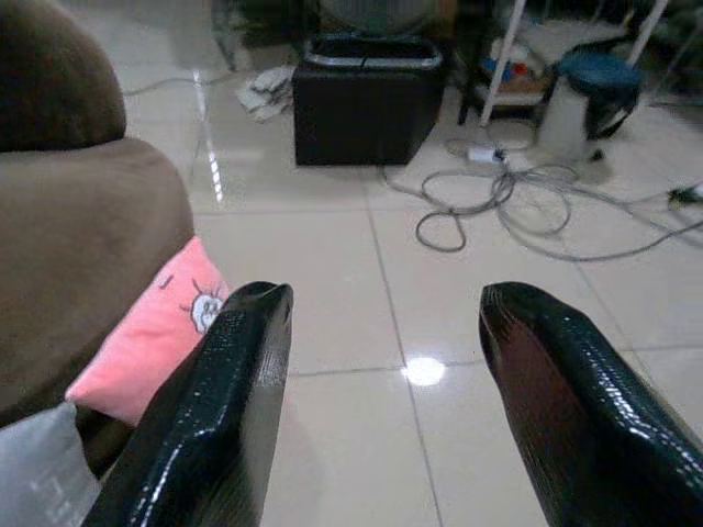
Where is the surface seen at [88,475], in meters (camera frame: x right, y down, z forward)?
(-0.319, 0.262, 0.542)

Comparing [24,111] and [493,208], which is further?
[493,208]

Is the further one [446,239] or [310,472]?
[446,239]

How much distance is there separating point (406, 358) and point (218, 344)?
0.914 m

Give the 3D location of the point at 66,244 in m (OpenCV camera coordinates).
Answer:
(-0.404, -0.023, 0.631)

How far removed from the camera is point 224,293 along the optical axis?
27.32 inches

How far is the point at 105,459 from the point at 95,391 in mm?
132

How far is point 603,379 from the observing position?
62mm

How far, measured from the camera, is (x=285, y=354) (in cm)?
9.7

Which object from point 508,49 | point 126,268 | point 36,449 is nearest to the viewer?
point 36,449

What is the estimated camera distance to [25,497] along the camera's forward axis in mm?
464

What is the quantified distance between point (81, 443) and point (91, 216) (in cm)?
32.3

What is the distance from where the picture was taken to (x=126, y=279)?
2.103 feet

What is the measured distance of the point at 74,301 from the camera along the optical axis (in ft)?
1.934

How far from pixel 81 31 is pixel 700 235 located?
1.576 metres

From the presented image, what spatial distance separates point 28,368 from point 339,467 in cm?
51.1

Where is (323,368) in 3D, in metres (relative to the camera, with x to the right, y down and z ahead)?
(-0.057, 0.225, 0.926)

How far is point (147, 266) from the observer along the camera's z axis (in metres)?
0.673

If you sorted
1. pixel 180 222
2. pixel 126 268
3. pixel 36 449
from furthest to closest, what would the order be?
1. pixel 180 222
2. pixel 126 268
3. pixel 36 449

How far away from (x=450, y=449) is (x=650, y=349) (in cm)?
52.6

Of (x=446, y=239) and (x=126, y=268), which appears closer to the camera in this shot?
(x=126, y=268)

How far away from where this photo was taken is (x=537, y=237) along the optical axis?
122.7cm

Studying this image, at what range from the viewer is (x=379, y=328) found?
3.277ft
